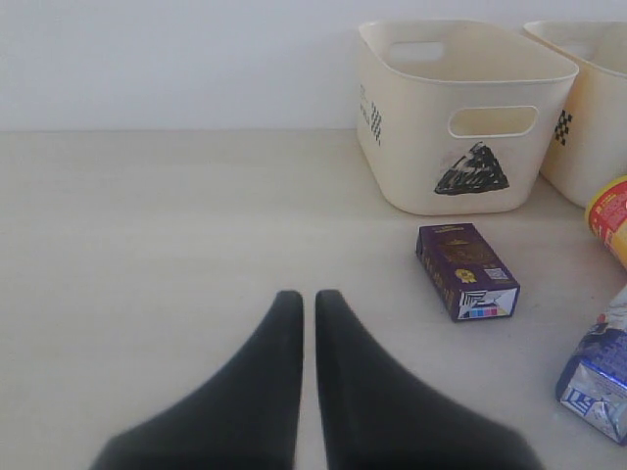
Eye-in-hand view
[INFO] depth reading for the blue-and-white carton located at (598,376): 274 mm
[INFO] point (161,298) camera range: 386 mm
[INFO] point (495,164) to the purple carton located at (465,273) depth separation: 92 mm
